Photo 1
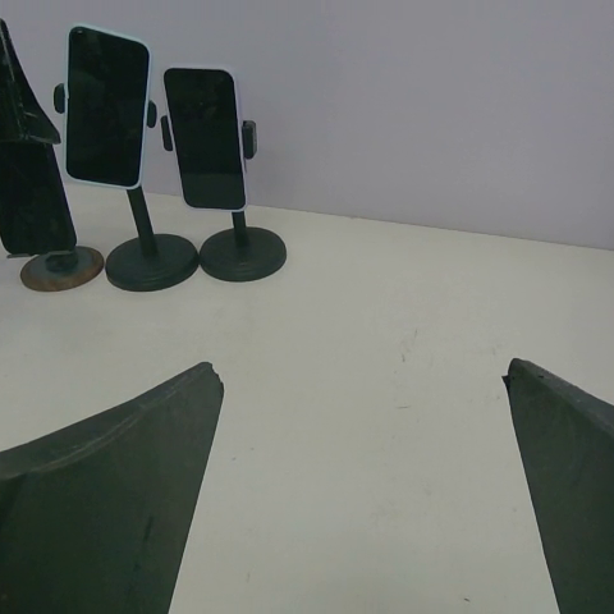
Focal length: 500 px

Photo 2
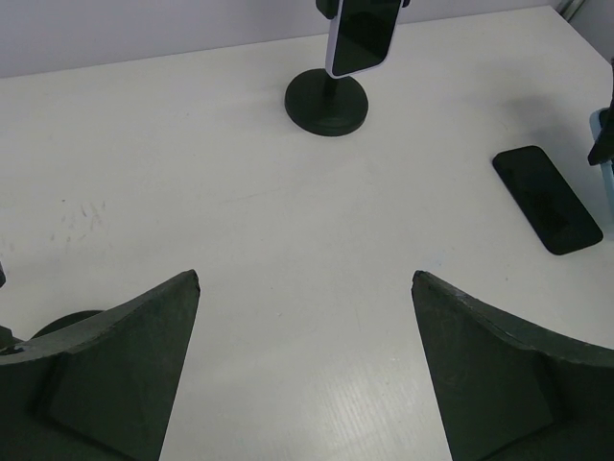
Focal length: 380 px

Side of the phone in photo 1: left.
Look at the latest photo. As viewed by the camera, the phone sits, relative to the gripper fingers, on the right.
